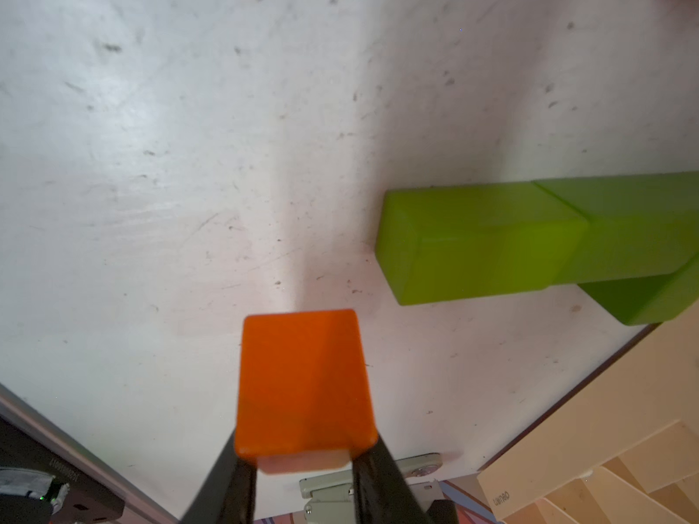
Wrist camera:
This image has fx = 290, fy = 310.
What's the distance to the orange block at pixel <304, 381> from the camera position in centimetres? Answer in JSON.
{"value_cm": 6.9}
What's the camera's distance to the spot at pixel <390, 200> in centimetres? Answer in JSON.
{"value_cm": 11.1}
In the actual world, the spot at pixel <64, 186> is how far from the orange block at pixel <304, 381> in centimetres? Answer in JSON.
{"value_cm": 9.5}
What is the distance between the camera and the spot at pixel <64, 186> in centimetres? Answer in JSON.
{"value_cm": 8.2}
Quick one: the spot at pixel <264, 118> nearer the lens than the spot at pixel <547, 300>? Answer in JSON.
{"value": true}
